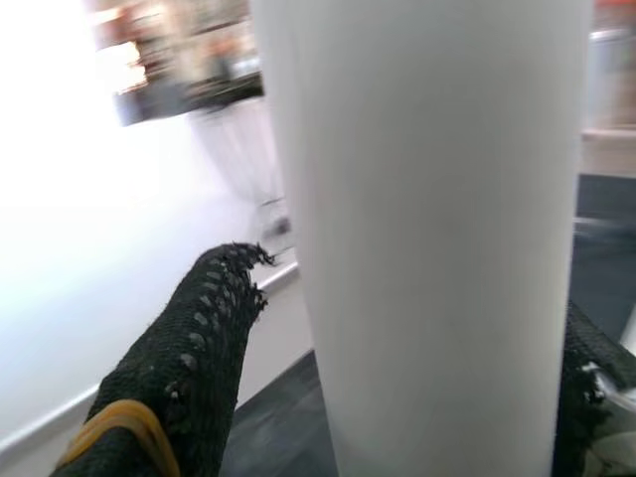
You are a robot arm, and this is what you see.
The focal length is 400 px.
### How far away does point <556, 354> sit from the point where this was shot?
6.0 cm.

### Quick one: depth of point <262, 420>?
33.0 cm.

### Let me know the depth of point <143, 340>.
6.4 cm.

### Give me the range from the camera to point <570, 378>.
6.0 cm.

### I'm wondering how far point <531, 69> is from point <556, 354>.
4.2 cm.

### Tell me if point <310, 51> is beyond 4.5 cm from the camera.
Yes.

